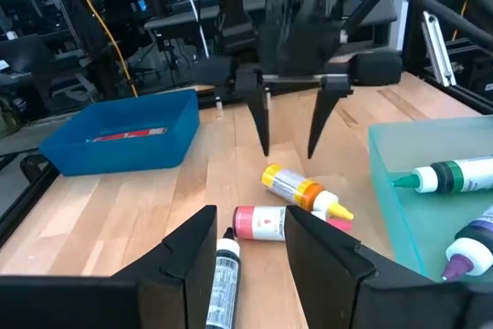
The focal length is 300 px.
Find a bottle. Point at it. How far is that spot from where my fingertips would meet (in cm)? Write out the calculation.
Where the fingertips would meet: pixel (250, 219), depth ≈ 11.0 cm
Bottle: pixel (474, 174), depth ≈ 29.9 cm
Ahead = object depth − fingertip depth = 29.9 − 11.0 = 18.9 cm
Right of the fingertips ≈ 24.7 cm
Down from the fingertips ≈ -1.2 cm
Straight-line distance = √(ahead² + right² + down²) = √(18.9² + 24.7² + (-1.2)²) = 31.1 cm
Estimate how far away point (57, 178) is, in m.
0.540
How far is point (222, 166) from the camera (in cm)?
46.3
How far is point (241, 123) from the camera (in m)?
0.571
